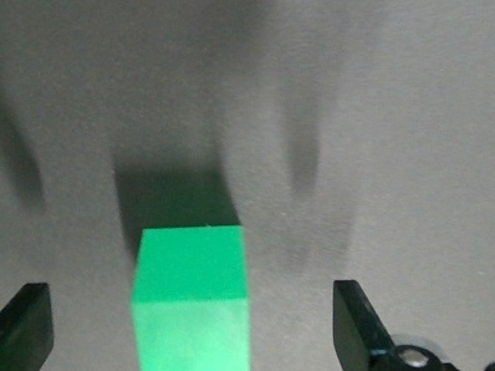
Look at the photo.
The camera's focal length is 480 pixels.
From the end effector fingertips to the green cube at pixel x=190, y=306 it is 31 mm.
